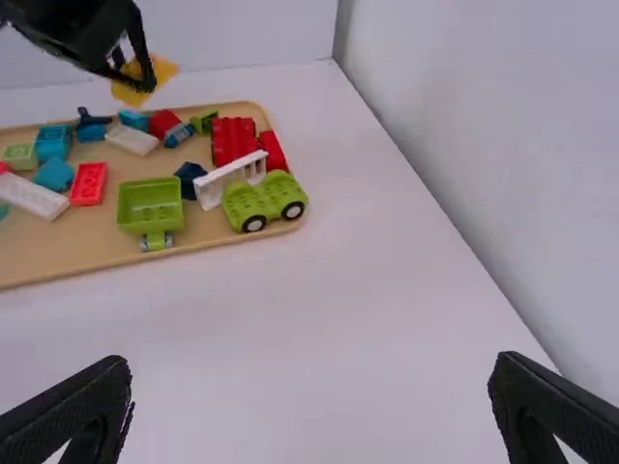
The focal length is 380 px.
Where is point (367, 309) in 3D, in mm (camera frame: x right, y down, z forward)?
(58, 75, 390)

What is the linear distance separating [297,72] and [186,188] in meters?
0.36

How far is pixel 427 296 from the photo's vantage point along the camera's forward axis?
0.41 metres

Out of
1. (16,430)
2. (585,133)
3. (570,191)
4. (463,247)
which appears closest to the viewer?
(16,430)

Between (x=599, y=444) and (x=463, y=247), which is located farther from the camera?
(x=463, y=247)

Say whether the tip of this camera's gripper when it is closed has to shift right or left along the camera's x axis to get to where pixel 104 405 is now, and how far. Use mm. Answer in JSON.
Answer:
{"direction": "left", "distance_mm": 47}

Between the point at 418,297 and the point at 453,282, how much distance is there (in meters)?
0.05

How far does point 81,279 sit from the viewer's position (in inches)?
15.16

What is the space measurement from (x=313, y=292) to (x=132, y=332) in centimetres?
17.9

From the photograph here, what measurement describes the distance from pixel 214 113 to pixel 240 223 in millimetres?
203

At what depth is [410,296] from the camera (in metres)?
0.41

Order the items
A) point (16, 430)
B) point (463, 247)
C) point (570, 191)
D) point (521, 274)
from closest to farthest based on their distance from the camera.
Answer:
point (16, 430) → point (570, 191) → point (521, 274) → point (463, 247)

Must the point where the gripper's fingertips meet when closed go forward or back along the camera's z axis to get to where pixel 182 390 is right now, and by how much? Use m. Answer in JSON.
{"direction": "forward", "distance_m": 0.231}

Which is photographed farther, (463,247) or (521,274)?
(463,247)

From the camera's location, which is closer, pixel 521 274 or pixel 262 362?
pixel 262 362

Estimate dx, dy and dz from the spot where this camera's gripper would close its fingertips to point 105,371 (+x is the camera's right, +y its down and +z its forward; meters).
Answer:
(-0.047, -0.004, -0.010)

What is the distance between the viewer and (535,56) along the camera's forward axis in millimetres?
352

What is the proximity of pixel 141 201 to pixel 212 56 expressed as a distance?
357 mm

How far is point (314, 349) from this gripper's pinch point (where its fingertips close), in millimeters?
274

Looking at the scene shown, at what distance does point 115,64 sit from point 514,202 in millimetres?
426

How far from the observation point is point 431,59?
19.38 inches

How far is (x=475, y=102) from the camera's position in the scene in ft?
1.43

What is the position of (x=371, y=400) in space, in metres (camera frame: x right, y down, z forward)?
(0.054, 0.145, 0.333)

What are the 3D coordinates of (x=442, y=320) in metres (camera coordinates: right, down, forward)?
(0.136, 0.086, 0.389)

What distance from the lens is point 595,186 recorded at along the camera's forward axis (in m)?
0.32

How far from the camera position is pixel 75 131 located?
509mm

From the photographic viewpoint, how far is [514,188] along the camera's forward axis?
0.41 m
